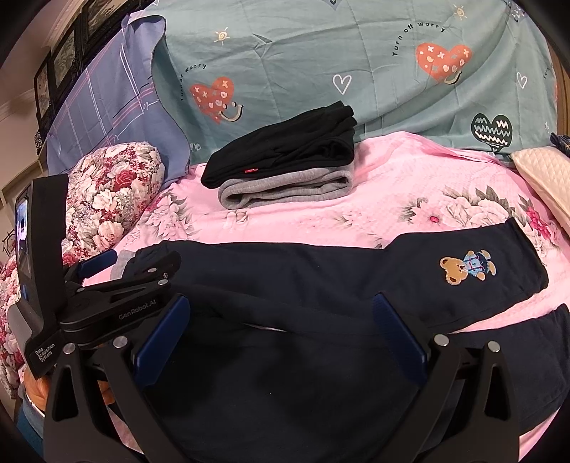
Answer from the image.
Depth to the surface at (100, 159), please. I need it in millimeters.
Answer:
around 494 mm
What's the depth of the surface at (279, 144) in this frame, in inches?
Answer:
around 13.0 in
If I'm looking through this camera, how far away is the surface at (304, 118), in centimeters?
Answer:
around 35.3 cm
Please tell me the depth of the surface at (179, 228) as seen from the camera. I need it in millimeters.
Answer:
around 396 mm
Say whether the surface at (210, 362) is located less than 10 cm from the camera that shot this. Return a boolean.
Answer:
false
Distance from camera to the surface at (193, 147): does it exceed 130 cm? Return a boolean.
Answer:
false
